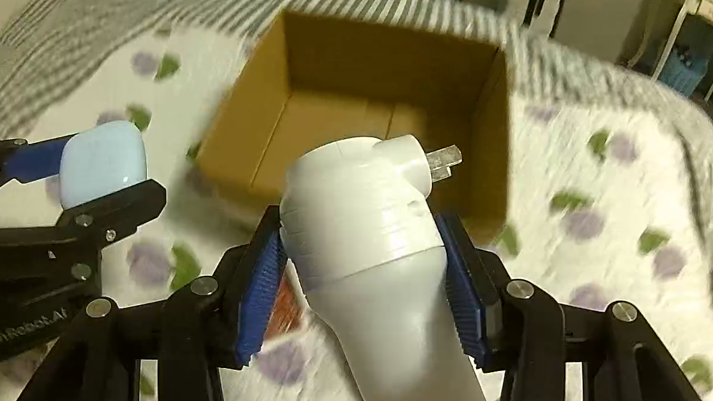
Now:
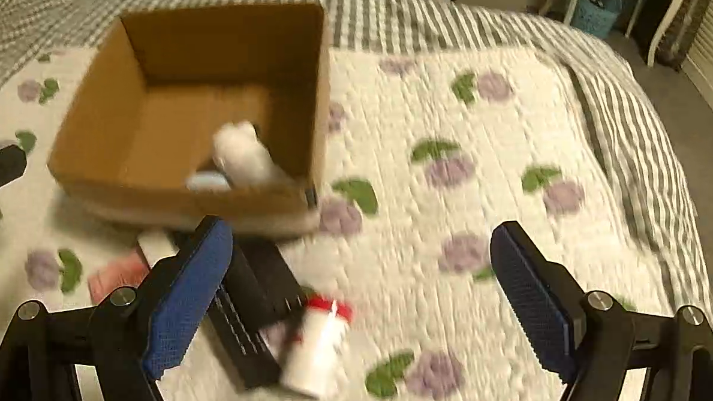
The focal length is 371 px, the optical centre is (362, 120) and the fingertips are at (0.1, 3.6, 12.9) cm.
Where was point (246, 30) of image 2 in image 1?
[417, 55]
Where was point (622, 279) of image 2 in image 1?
[703, 342]
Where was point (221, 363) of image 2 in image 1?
[349, 385]
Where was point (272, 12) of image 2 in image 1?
[450, 44]
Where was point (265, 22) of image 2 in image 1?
[444, 52]
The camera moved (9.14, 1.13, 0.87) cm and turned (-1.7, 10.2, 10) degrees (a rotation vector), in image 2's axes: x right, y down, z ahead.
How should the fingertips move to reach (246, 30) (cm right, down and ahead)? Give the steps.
In image 1: (417, 55)
Lens distortion: too large to triangulate
Estimated depth ≈ 34.0 cm
Right of the camera ≈ -11.2 cm
Down from the camera ≈ -8.7 cm
Offset = (right, down, depth) - fingertips = (-11.2, -8.7, 34.0) - (0.1, 3.6, 12.9) = (-11.3, -12.3, 21.1) cm
Would the fingertips close on that exact spot? no
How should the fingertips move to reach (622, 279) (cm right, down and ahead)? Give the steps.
In image 1: (703, 342)
Lens distortion: too large to triangulate
Estimated depth ≈ 23.3 cm
Right of the camera ≈ 21.8 cm
Down from the camera ≈ 13.3 cm
Offset = (right, down, depth) - fingertips = (21.8, 13.3, 23.3) - (0.1, 3.6, 12.9) = (21.7, 9.7, 10.4) cm
Would the fingertips close on that exact spot? no
